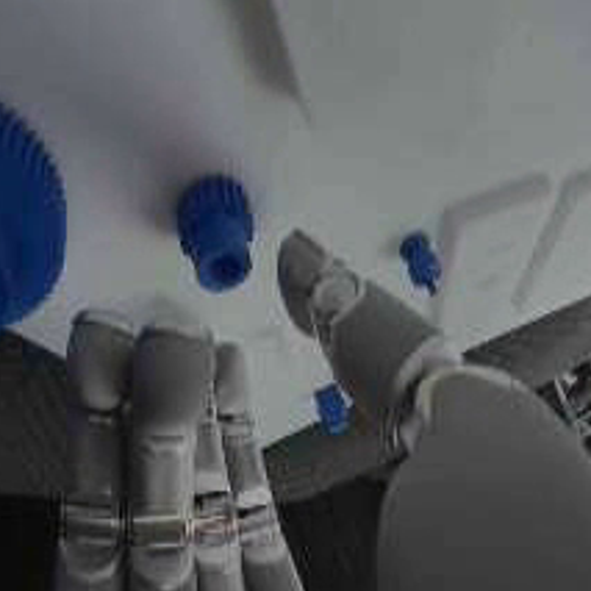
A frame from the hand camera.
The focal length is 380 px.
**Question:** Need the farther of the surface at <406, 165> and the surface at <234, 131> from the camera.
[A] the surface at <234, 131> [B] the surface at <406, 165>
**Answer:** B

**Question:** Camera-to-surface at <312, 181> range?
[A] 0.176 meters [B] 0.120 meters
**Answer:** B

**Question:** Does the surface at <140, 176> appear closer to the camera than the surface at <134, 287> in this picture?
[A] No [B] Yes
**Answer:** B

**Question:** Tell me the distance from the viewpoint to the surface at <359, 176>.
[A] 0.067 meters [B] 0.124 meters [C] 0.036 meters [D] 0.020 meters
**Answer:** B

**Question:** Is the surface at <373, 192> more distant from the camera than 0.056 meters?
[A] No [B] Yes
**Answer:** B

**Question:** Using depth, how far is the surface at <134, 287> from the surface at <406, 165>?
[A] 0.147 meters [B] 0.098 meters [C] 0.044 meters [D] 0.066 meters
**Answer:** B

